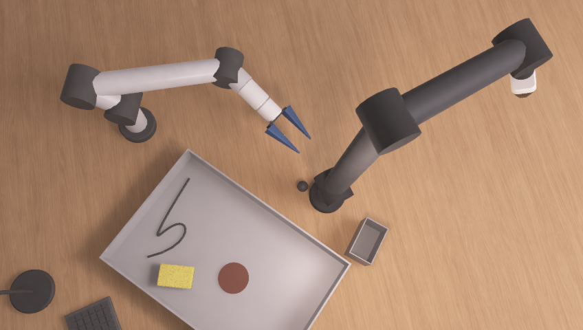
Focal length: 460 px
**what is distance between the sponge seen at column 175, row 276 and the coaster seen at column 233, row 278**
0.6 ft

**what is distance between the point at column 366, row 266 and the point at column 100, row 304**
2.6 ft

**what is distance between the point at column 333, row 234 and the bin seen at column 366, row 241**
0.4 ft

**what is distance between the point at column 272, row 222 and the point at column 280, row 242**
0.2 ft

**what is distance between the point at column 512, row 5 and the point at column 171, row 215**
4.7 ft

